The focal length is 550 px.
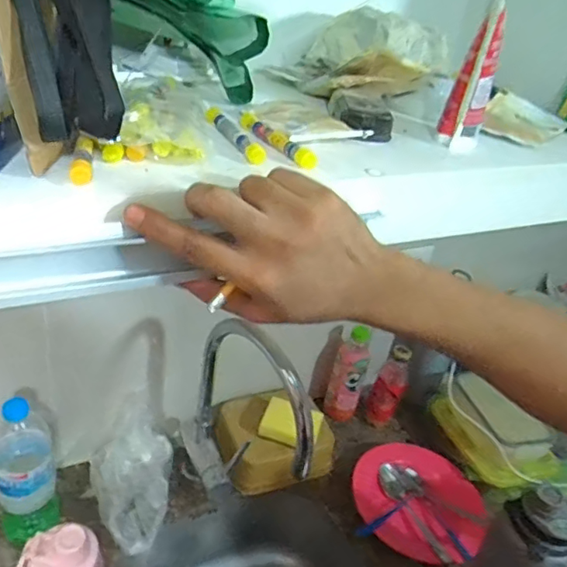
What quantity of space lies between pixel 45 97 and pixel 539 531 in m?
0.683

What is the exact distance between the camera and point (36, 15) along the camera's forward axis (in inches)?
11.71

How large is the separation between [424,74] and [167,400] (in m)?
0.671

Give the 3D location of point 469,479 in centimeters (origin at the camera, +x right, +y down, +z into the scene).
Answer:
(31.9, 33.8, 99.3)

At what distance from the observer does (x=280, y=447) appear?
2.928 ft

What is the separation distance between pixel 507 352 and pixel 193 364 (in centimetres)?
64.0

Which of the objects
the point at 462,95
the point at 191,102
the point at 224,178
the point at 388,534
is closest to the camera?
the point at 224,178

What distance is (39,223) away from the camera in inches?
13.04

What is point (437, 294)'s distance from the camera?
1.305ft

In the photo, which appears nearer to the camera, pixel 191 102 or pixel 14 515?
pixel 191 102

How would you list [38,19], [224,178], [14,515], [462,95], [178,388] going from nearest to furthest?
[38,19]
[224,178]
[462,95]
[14,515]
[178,388]

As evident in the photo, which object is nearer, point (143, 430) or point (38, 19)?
point (38, 19)

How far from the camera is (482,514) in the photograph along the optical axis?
932 mm

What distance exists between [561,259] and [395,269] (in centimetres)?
105.7

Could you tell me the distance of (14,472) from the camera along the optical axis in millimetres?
705

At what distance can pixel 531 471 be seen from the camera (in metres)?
0.994

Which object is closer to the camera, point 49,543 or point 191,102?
point 191,102

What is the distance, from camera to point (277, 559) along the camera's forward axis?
1.014 metres

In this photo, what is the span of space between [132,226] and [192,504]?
690mm

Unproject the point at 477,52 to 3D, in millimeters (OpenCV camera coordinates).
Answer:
(164, -197, 478)

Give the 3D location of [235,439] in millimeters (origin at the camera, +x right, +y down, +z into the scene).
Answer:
(-83, 266, 948)

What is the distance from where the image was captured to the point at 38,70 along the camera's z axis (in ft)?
0.971

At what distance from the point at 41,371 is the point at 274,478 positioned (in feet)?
1.307
